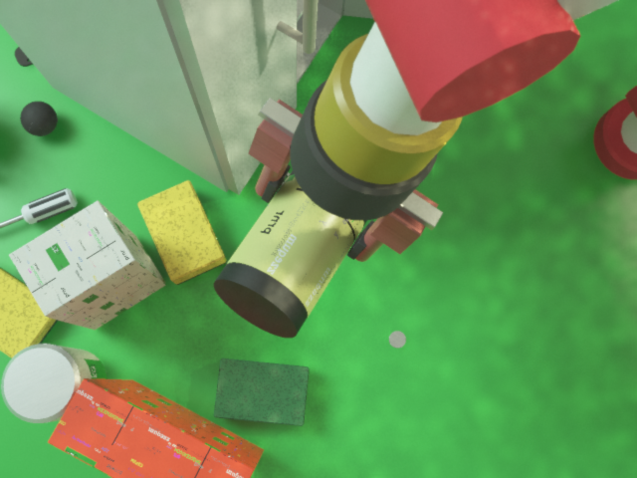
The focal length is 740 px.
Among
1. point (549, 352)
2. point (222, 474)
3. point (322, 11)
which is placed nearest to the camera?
point (222, 474)

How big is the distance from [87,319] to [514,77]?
22.08 inches

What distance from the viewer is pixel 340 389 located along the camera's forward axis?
0.807m

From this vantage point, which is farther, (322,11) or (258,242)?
(322,11)

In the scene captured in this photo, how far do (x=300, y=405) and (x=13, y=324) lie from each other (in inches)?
12.54

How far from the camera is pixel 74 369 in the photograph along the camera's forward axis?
2.284 ft

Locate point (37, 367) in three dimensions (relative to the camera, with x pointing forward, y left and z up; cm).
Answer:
(69.5, 26.6, -12.2)

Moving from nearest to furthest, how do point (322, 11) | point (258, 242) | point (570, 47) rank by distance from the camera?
point (570, 47)
point (258, 242)
point (322, 11)

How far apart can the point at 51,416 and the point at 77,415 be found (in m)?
0.093

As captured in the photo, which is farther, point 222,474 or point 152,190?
point 152,190

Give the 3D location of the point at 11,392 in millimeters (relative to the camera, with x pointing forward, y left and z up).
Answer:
(690, 288, -144)

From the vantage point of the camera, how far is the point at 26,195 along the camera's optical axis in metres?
0.839

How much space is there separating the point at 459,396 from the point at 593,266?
217 mm

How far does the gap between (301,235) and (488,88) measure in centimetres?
22.0

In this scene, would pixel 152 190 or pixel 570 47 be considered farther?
pixel 152 190

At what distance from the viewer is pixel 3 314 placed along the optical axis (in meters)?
0.788

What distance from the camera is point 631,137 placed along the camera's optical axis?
32.20 inches

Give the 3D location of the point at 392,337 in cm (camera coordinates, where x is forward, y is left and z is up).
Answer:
(81.8, -8.2, -10.9)

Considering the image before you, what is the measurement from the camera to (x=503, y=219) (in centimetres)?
85.0

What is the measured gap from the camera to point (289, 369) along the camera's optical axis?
78.1cm

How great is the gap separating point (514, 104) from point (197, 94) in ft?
1.491

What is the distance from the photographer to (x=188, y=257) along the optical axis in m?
0.795

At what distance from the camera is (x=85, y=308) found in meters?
0.706
